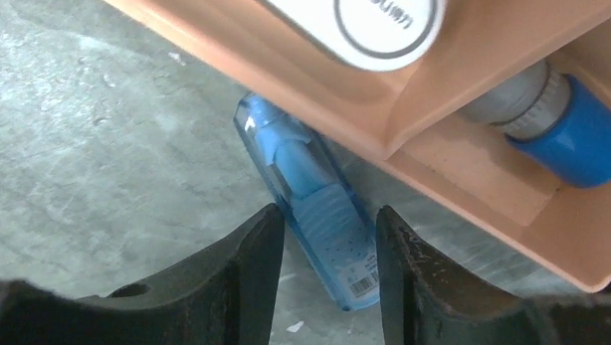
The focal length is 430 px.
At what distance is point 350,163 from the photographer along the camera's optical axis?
0.492 feet

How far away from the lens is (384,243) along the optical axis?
0.374ft

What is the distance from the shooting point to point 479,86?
80mm

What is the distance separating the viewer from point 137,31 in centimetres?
13.3

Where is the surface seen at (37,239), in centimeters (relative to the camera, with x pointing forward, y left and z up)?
(15.3, 9.0, -2.2)

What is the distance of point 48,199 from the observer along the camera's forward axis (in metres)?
0.148

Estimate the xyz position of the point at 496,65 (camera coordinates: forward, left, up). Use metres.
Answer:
(0.077, -0.036, 0.020)

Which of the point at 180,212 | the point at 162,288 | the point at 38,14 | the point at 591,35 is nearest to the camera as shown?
the point at 162,288

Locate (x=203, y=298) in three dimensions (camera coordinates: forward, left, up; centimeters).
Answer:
(7.3, 1.7, -2.1)

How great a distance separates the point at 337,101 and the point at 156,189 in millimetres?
76

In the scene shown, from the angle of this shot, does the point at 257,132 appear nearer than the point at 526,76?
No

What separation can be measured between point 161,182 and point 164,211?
0.035ft

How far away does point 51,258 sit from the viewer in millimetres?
155

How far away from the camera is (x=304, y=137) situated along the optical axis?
13.5 cm

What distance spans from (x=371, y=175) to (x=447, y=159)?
28 millimetres

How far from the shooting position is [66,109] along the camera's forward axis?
13.9 cm

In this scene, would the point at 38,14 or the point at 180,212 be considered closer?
the point at 38,14

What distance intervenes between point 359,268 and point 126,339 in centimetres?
10.4

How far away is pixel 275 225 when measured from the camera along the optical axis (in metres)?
0.134

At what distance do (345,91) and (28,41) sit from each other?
9.6 centimetres

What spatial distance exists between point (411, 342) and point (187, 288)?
4.0 centimetres

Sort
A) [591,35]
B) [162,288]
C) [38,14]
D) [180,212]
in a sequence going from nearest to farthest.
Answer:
[162,288], [591,35], [38,14], [180,212]

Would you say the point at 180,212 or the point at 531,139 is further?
the point at 180,212
